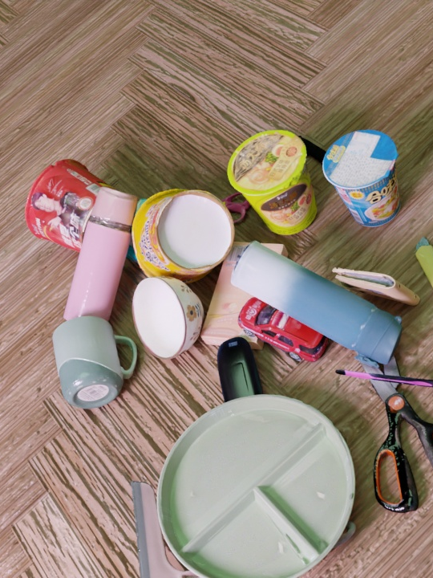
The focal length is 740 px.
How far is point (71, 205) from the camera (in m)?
1.09
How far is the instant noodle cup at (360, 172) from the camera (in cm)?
99.7
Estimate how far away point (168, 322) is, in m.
0.98
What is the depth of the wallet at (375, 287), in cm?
91.1
